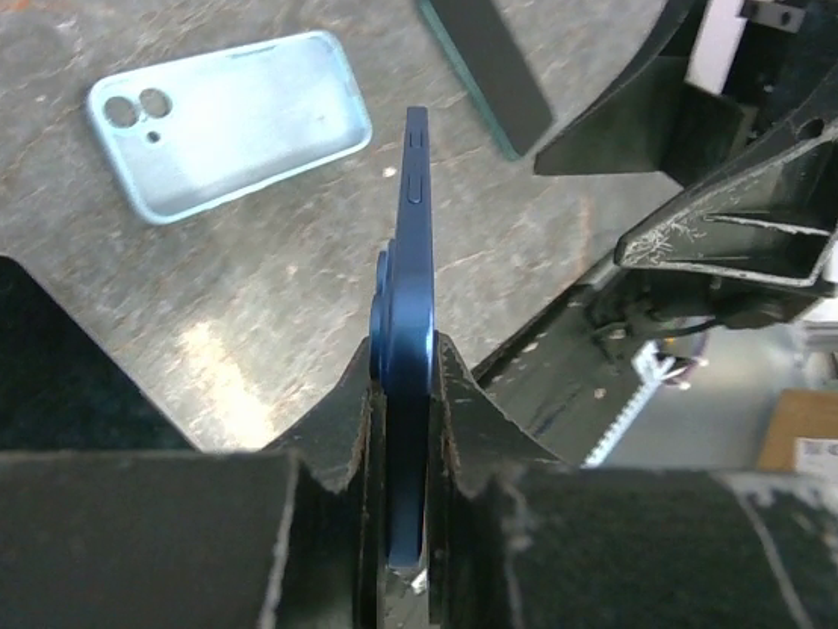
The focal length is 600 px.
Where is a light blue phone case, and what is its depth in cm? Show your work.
Location: (226, 123)
Edges: (205, 53), (256, 191)
Apparent size = sqrt((256 - 205)**2 + (191 - 53)**2) = 147 px
Physical size ~ 8.0 cm
Distance = focal length * physical size / apparent size = 600 * 8.0 / 147 = 32.7 cm
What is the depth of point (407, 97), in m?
0.41
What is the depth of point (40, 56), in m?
0.28
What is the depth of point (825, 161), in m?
0.23
